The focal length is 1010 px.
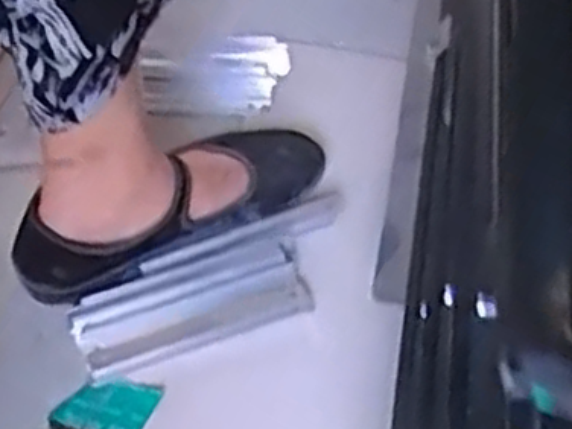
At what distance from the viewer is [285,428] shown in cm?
68.4

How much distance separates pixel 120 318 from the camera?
729mm

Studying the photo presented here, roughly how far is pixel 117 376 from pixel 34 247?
108 mm

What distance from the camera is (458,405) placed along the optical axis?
0.48 metres

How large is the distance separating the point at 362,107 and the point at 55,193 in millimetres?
315

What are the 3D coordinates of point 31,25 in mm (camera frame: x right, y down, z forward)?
(-151, -112, 589)

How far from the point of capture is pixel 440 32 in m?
0.87

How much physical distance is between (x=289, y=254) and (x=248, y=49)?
0.26 metres

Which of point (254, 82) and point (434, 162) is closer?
point (434, 162)

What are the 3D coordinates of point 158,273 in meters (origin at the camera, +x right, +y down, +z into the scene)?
(-0.096, 0.043, 0.762)

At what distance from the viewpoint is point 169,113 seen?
898 mm

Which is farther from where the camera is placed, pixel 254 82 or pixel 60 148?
pixel 254 82

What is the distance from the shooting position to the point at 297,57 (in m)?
0.97

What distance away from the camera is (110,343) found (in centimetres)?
72.0

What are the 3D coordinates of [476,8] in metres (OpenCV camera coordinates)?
(0.130, -0.141, 0.686)

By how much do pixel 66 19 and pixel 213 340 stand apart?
26.2cm

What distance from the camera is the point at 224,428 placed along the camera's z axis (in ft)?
2.26

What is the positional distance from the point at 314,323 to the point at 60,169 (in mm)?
209

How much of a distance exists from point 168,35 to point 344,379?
1.229ft

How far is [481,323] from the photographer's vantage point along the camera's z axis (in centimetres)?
47.8
